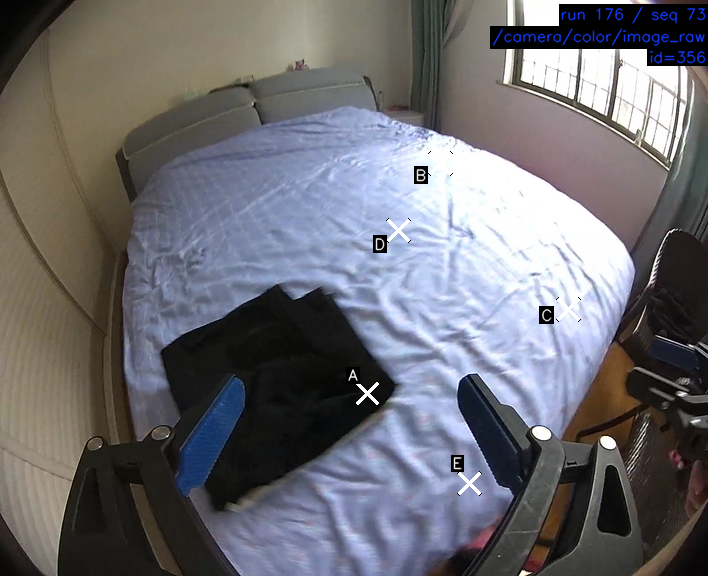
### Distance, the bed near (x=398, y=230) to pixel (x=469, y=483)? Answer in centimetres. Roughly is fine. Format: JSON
{"estimate_cm": 59}

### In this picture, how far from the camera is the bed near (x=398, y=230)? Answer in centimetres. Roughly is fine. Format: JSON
{"estimate_cm": 68}

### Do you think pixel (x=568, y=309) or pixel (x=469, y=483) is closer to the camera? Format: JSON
{"estimate": "pixel (x=469, y=483)"}

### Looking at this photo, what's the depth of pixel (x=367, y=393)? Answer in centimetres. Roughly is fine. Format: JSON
{"estimate_cm": 36}

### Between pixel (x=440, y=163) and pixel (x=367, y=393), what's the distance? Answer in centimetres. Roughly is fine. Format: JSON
{"estimate_cm": 100}

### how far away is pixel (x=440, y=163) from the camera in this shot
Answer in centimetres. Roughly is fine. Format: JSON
{"estimate_cm": 98}

